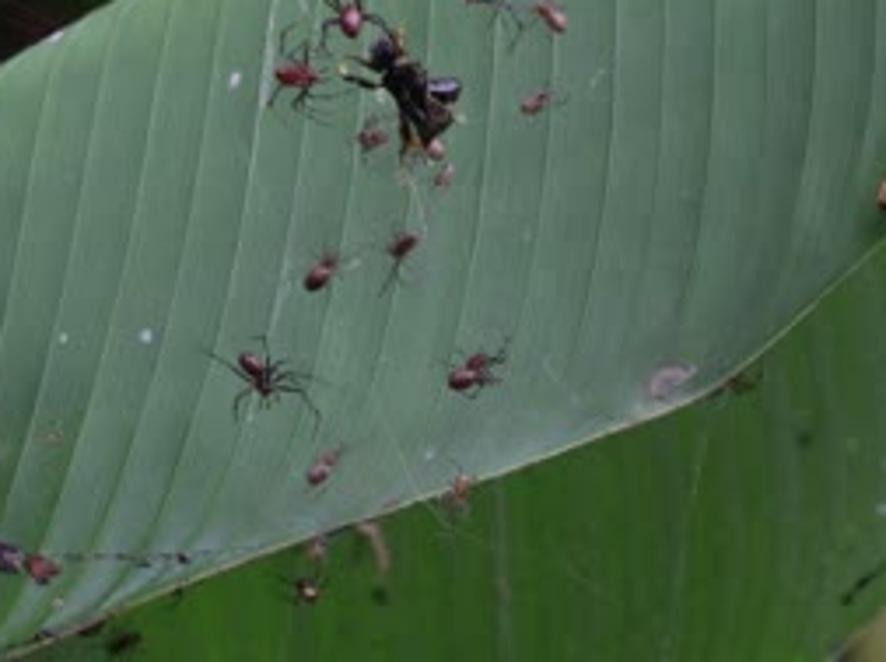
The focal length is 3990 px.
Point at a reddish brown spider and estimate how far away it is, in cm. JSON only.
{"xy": [267, 383], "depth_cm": 41.9}
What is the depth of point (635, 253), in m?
0.417
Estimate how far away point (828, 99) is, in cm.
41.6
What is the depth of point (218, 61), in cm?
43.0
